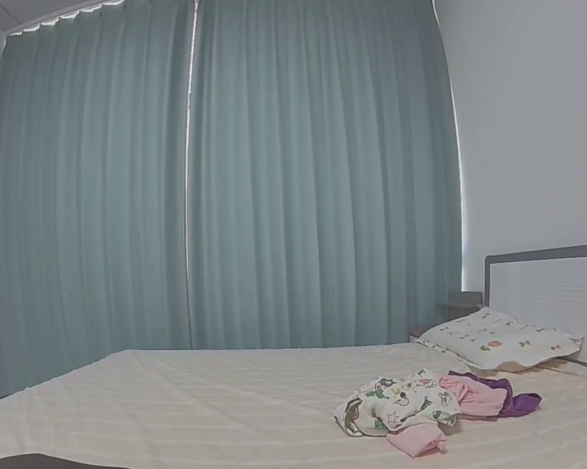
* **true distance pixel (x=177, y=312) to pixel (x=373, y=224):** 4.2 ft
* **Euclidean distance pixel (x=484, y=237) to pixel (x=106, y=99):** 8.2 ft
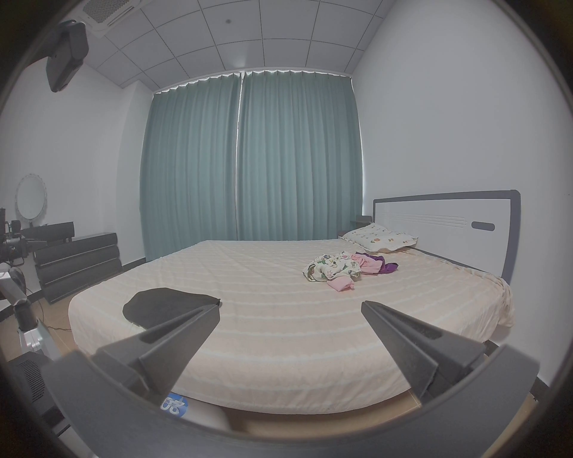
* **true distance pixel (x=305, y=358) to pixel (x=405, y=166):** 5.2 ft
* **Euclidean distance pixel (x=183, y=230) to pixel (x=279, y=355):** 7.3 ft
